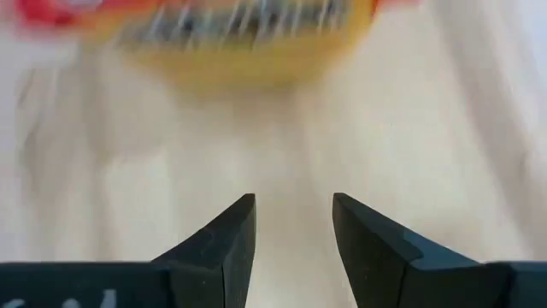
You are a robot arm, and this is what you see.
(1) Pick the nearer of point 226,262 and point 293,21. Use a full sentence.
Solution: Depth-wise, of point 226,262 and point 293,21, the nearer is point 226,262.
(2) I'd like to know the distance between point 136,15 and point 226,262. Roughly is fine. Use a full sentence.
Solution: In the real scene, point 136,15 and point 226,262 are separated by 0.20 meters, point to point.
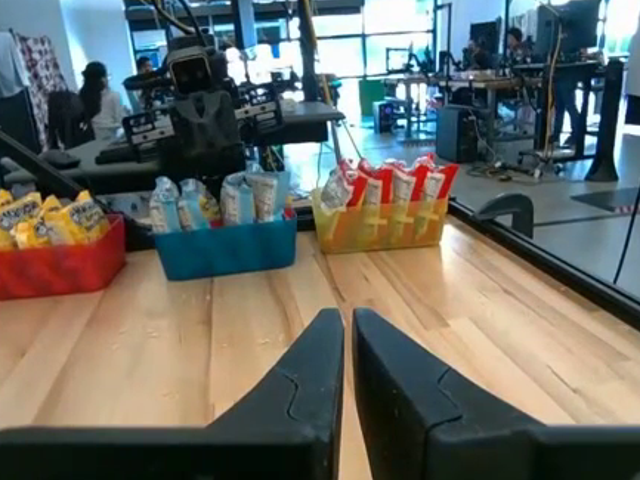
(3) Pick the nearer of point 506,117 and point 120,282. Use a full sentence.
Solution: Depth-wise, of point 506,117 and point 120,282, the nearer is point 120,282.
(4) I'd like to know the distance between point 525,64 and point 506,117. Roughly is fine. Use a full sentence.
Solution: In the real scene, point 525,64 and point 506,117 are separated by 0.65 meters, point to point.
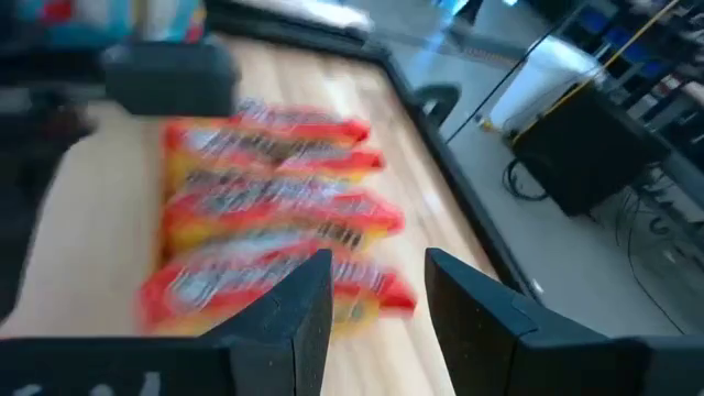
(5) Pick the nearer of point 90,309 and point 650,68. Use a full sentence.
Solution: Depth-wise, of point 90,309 and point 650,68, the nearer is point 90,309.
(6) I'd like to know the distance between point 650,68 and point 572,195. Roughly is fine. Use a full sentence.
Solution: In the real scene, point 650,68 and point 572,195 are separated by 1.07 meters, point to point.
